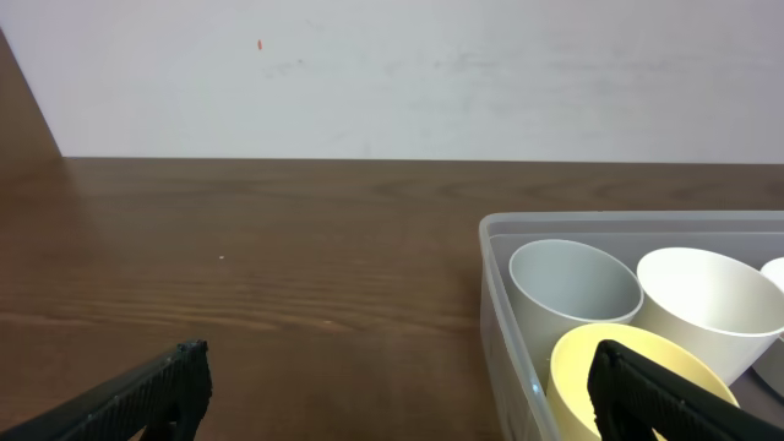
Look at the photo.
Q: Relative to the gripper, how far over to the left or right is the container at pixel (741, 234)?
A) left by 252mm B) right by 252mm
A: B) right by 252mm
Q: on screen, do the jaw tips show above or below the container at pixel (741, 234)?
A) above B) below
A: B) below
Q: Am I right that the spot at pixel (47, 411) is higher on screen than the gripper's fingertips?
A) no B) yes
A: A) no
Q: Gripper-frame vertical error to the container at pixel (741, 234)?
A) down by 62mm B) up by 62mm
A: A) down by 62mm
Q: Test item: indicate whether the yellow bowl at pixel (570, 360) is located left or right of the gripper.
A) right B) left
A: A) right
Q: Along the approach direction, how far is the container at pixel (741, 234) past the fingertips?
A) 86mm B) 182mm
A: B) 182mm
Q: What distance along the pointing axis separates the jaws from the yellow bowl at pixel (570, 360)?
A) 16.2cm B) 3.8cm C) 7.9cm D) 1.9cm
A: C) 7.9cm
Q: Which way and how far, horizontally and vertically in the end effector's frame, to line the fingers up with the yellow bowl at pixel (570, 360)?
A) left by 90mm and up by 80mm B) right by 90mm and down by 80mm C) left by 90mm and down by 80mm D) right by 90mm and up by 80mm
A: B) right by 90mm and down by 80mm
